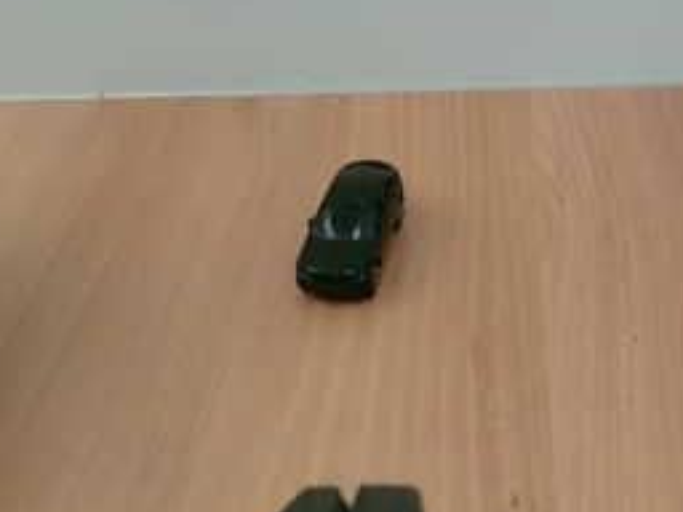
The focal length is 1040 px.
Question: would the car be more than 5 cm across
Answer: no

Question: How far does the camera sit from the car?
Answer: 36.7 cm

